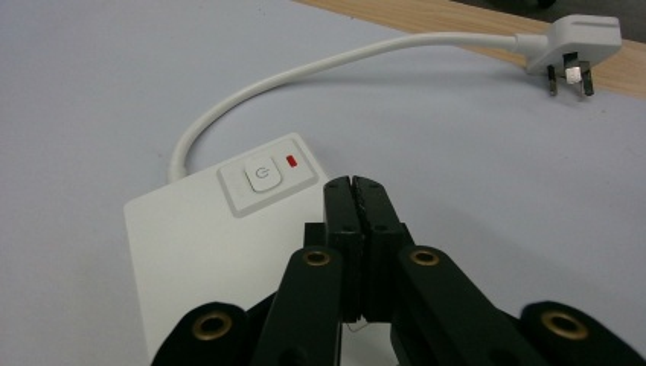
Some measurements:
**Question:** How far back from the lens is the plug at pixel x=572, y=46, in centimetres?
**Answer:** ~17.6 centimetres

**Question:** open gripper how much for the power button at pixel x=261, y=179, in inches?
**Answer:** ~0.5 inches

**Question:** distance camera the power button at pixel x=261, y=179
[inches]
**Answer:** ~5.5 inches

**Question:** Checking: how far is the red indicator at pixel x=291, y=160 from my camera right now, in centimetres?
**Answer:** ~14.6 centimetres

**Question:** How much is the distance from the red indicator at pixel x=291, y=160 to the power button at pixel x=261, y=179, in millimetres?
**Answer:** ~16 millimetres

